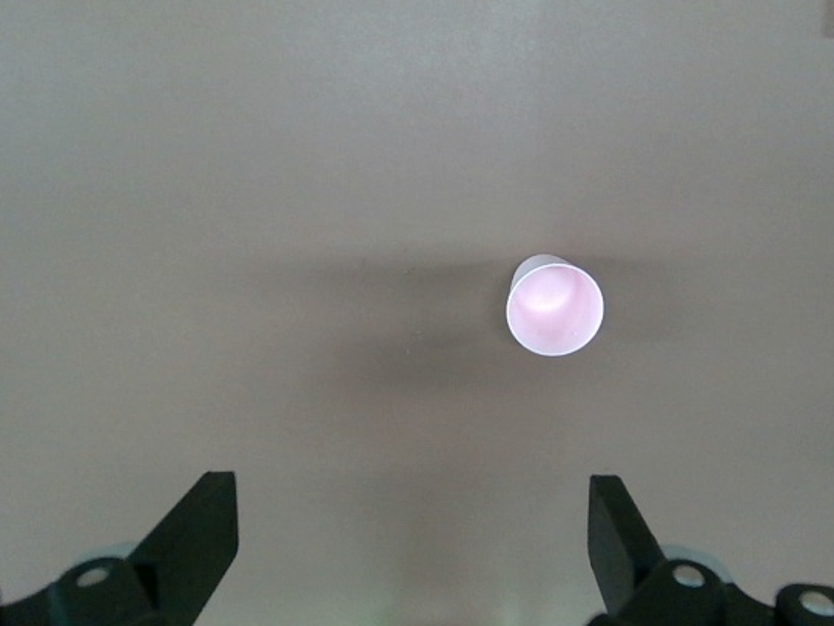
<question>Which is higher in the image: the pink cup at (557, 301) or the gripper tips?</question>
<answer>The pink cup at (557, 301) is higher in the image.</answer>
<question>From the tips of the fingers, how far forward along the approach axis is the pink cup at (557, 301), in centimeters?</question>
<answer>The approach depth from the fingertips to the pink cup at (557, 301) is about 38.0 centimeters.</answer>
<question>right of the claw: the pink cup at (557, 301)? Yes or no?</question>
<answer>Yes</answer>
